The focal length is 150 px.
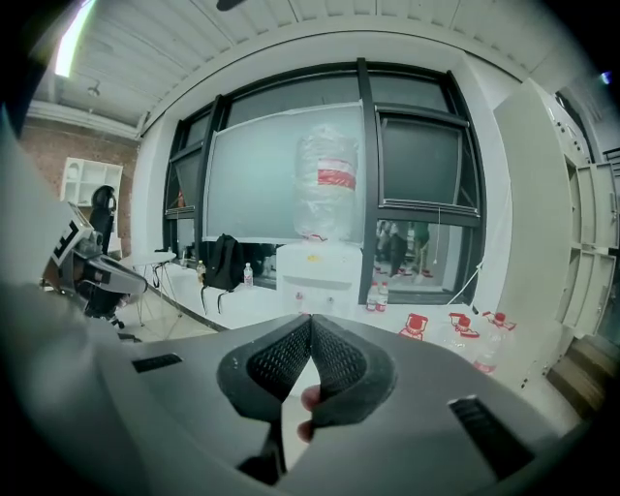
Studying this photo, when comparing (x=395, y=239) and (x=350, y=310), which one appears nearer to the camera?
(x=350, y=310)

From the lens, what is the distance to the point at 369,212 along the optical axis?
95.0 centimetres

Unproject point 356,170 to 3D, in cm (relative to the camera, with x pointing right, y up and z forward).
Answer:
(17.5, 28.8, 53.9)

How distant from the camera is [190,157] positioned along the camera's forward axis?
143.7cm

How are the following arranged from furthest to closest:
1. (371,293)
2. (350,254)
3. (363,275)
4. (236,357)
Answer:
1. (363,275)
2. (371,293)
3. (350,254)
4. (236,357)

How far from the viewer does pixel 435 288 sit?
1018 millimetres

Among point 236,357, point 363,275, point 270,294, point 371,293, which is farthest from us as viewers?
point 270,294

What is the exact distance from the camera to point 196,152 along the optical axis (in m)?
1.368

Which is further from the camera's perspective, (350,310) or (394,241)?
(394,241)

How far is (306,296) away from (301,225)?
0.272 metres

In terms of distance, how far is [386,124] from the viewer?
886 millimetres

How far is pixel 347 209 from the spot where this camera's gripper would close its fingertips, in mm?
467

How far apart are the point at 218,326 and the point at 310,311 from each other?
103.0 cm

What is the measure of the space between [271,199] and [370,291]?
1044 mm

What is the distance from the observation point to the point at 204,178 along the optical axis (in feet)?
4.420

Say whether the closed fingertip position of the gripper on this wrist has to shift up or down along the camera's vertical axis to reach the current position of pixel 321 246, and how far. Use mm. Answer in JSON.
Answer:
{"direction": "up", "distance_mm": 41}

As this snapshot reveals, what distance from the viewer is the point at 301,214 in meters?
0.527

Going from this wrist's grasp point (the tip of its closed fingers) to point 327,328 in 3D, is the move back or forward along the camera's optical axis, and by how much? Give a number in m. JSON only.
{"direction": "back", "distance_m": 0.031}

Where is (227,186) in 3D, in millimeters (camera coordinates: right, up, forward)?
(-862, 574, 1315)

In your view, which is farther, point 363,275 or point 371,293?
point 363,275

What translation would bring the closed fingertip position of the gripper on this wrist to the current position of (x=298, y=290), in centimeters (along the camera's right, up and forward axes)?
(-4.4, -12.7, 43.6)

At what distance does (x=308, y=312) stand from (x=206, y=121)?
256.6 centimetres

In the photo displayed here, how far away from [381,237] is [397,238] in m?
0.132

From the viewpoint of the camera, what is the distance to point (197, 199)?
1.330 meters

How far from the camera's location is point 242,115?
1265mm

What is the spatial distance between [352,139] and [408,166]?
2.487ft

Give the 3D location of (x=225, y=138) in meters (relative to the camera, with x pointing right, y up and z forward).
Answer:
(-0.966, 1.168, 1.284)
